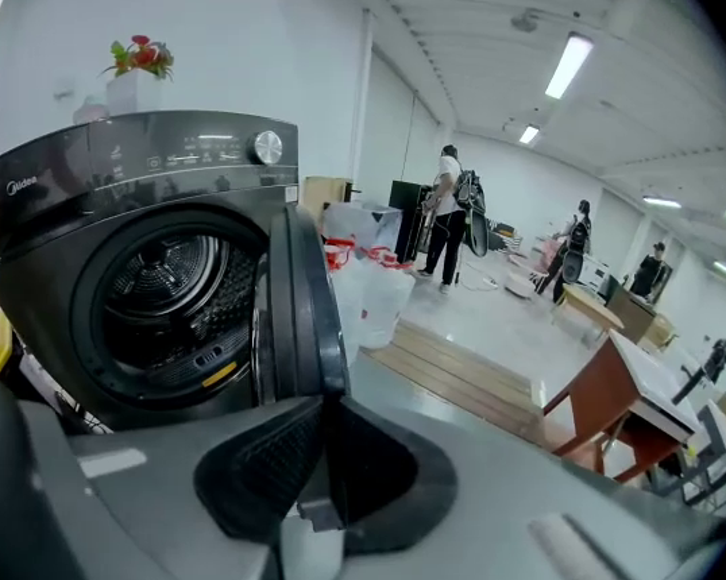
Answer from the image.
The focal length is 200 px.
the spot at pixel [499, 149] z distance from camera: 370.1 centimetres.
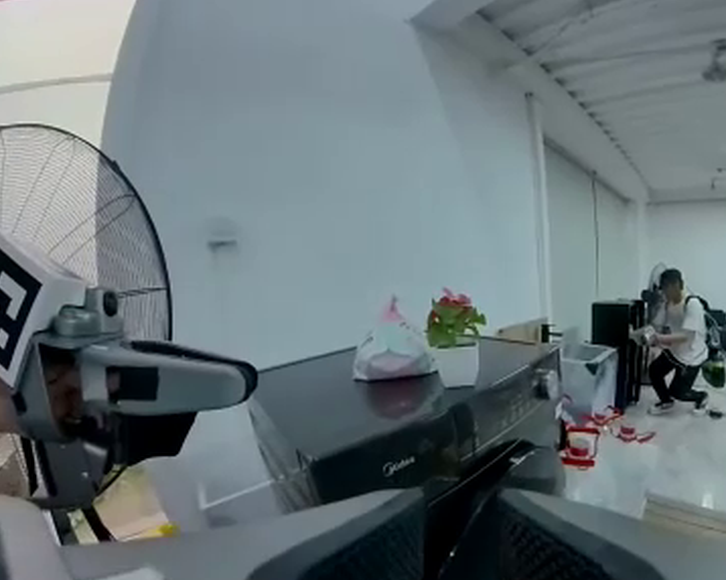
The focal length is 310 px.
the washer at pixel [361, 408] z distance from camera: 43.3 centimetres.
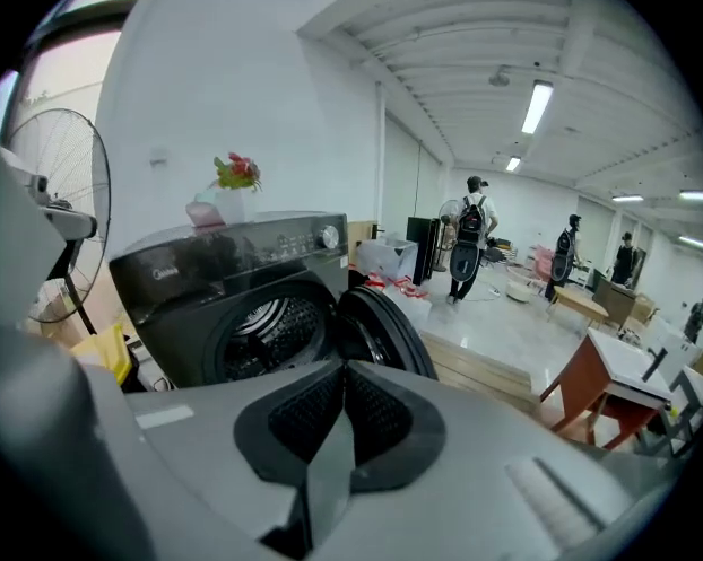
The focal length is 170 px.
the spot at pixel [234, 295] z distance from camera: 30.9 centimetres.
